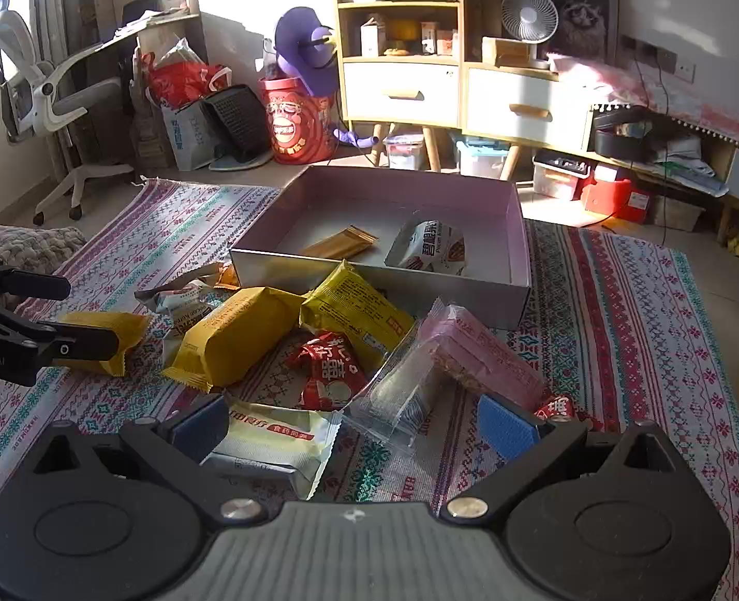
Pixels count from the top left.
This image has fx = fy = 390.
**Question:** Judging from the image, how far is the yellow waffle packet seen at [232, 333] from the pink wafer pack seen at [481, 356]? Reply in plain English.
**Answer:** About 16.4 centimetres, straight-line.

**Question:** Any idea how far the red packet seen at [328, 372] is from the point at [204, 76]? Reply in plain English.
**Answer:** ~158.0 centimetres

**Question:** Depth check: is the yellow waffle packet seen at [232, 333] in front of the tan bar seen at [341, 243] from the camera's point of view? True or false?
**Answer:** True.

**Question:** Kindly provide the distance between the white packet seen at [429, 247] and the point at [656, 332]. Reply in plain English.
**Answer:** That's roughly 23.0 centimetres.

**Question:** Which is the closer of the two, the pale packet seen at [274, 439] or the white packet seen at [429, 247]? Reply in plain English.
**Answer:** The nearer one is the pale packet.

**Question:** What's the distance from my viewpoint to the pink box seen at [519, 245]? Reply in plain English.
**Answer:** It's about 32.5 centimetres away.

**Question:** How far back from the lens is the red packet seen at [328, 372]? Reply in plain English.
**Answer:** It's 23.4 centimetres away.

